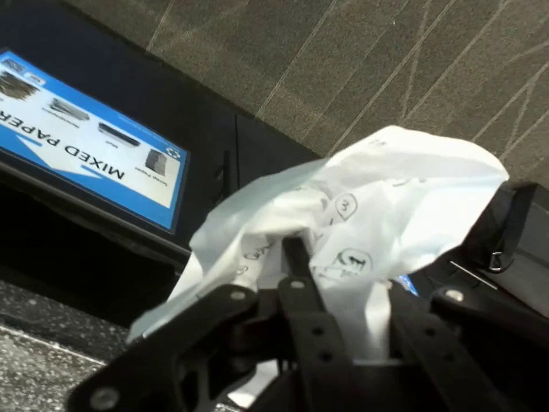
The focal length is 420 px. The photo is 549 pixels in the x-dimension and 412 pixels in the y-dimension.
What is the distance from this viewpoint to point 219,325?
4.09 inches

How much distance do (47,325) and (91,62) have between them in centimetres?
55.0

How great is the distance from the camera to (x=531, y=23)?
1.025 m

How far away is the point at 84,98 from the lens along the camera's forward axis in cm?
57.4

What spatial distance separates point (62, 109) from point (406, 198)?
502mm

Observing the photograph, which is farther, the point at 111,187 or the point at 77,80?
the point at 77,80

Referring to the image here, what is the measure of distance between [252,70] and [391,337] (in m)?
0.978

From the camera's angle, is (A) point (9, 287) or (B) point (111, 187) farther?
(B) point (111, 187)

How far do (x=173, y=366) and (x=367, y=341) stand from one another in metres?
0.051

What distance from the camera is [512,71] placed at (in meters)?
1.080

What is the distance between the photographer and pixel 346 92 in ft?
3.506

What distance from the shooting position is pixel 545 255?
1154 millimetres

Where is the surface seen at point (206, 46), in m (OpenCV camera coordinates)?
(-0.160, -0.374, 0.976)

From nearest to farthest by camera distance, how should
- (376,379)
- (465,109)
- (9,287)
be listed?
(376,379)
(9,287)
(465,109)

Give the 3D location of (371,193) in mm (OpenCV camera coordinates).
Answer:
(32, -4, 145)

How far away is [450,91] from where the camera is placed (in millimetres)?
1090

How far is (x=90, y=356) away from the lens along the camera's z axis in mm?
276

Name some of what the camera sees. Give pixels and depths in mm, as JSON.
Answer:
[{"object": "crumpled tissue", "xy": [410, 189], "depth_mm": 145}]
